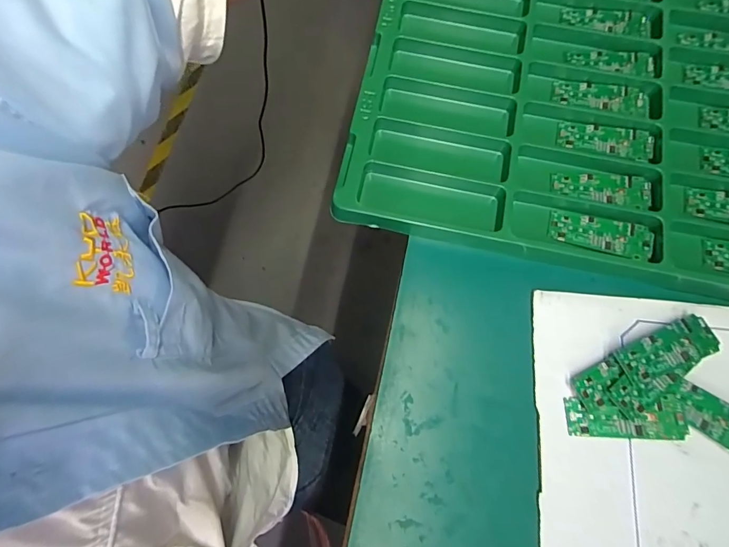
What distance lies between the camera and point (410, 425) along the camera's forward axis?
0.955 feet

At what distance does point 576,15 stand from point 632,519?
1.370ft

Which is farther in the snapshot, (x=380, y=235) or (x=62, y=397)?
(x=380, y=235)

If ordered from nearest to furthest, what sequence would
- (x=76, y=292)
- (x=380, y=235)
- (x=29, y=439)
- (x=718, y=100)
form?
(x=29, y=439) → (x=76, y=292) → (x=718, y=100) → (x=380, y=235)

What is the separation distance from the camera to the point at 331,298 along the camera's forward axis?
3.281ft

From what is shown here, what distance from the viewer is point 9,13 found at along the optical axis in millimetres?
161

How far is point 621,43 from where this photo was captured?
373mm

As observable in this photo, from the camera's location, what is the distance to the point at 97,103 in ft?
0.634

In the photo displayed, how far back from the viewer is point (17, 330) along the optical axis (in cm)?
14.9

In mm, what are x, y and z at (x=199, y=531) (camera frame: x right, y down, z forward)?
(-112, 173, 275)

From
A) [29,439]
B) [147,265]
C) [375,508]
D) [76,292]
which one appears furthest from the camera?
[375,508]

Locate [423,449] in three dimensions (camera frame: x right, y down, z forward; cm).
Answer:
(4.0, 12.1, 28.7)

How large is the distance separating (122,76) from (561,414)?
1.103 feet

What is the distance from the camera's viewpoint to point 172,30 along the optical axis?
265mm

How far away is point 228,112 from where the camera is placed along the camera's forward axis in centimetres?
114.9

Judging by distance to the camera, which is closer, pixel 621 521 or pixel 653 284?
pixel 621 521

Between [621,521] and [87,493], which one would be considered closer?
[87,493]

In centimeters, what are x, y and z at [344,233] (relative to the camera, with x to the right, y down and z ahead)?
(-5.3, -10.6, 108.2)

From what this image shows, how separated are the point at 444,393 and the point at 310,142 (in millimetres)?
1008

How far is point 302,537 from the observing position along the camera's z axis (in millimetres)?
834

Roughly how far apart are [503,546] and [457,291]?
171mm

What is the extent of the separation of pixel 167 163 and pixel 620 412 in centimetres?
121.4

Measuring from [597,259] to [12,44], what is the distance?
356 millimetres
